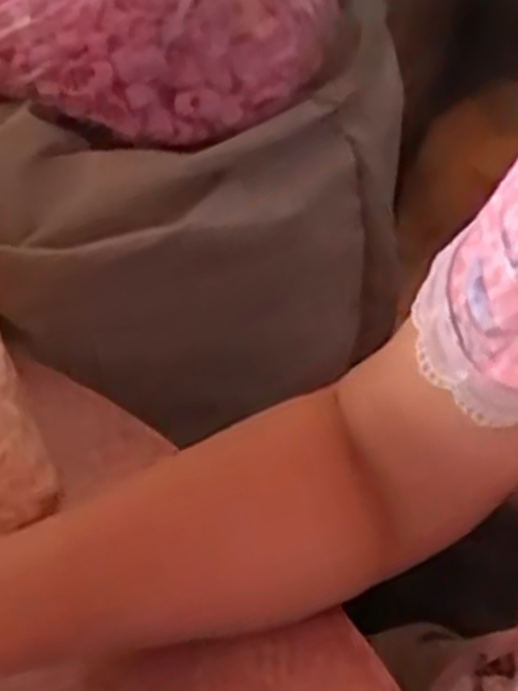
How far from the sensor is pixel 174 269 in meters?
0.592

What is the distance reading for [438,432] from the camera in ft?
1.274

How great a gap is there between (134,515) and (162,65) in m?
0.322

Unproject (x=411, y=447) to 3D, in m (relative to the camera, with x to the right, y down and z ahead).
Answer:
(0.060, 0.040, 0.388)

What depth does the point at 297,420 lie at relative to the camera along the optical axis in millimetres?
397

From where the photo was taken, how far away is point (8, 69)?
58.9cm

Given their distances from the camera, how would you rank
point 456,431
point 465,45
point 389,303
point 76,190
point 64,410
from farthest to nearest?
point 465,45, point 389,303, point 76,190, point 64,410, point 456,431

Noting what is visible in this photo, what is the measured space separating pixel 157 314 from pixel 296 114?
16.0 cm

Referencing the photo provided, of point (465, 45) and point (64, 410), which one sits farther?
point (465, 45)

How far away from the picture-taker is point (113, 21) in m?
0.577

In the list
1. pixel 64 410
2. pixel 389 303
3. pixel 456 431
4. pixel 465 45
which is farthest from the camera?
pixel 465 45

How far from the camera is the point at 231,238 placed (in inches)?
23.88

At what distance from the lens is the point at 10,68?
58.9cm

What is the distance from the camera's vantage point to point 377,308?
781mm

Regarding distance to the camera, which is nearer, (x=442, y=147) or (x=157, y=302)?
(x=157, y=302)

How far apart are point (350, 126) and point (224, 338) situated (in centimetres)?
17.3

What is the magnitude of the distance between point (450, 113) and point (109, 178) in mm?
747

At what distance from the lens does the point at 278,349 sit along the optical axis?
2.228ft

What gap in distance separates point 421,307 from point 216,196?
27.0cm

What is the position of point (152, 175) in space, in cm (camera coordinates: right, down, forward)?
(-6.2, -9.9, 59.5)

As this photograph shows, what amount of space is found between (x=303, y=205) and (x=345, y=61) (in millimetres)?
134

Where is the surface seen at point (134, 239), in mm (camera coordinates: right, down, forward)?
(-70, -59, 570)

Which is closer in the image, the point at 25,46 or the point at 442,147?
the point at 25,46
